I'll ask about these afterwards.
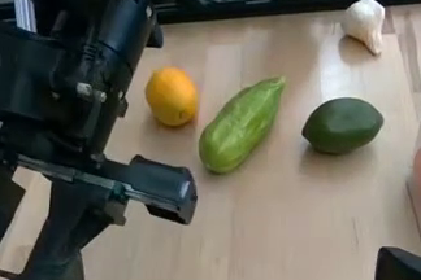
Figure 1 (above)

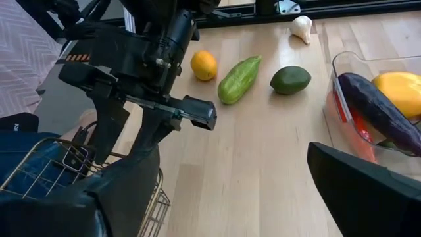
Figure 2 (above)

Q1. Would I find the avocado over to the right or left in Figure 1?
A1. right

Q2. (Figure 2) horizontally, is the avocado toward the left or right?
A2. right

